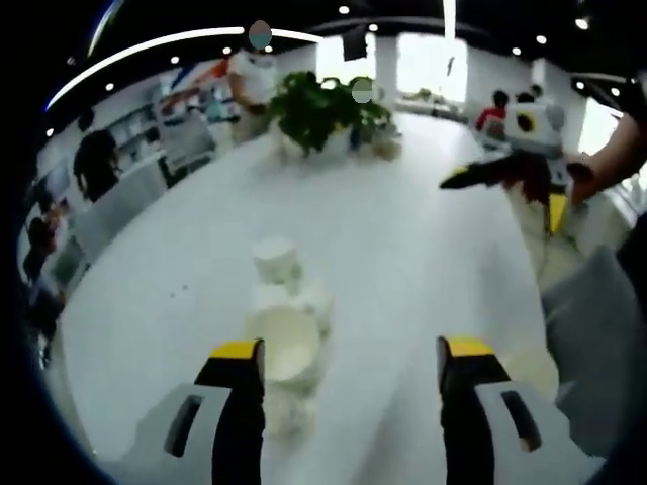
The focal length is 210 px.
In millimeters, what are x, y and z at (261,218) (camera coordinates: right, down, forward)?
(-183, -65, 436)

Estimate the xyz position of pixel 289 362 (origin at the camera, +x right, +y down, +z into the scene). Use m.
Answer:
(-0.047, 0.093, 0.155)

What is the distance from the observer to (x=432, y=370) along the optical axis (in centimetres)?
20.7

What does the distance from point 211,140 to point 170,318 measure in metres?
2.064

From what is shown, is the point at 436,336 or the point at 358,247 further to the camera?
the point at 358,247

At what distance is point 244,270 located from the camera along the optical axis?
0.331 m

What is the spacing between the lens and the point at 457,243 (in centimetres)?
36.0

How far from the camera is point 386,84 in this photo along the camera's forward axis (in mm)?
3711

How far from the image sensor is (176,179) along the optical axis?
70.35 inches

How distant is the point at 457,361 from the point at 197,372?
29.7 centimetres

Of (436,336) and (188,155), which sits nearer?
(436,336)

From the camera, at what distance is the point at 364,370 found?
21.6cm

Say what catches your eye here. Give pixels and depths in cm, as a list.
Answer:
- desk [404,243]: 36.6 cm
- paper cups [288,323]: 18.0 cm

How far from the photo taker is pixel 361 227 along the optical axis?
399mm

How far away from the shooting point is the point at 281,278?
246 millimetres

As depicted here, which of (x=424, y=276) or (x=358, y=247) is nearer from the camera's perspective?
(x=424, y=276)

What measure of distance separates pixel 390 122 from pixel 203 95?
166.98 inches

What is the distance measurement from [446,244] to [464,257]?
4.2cm
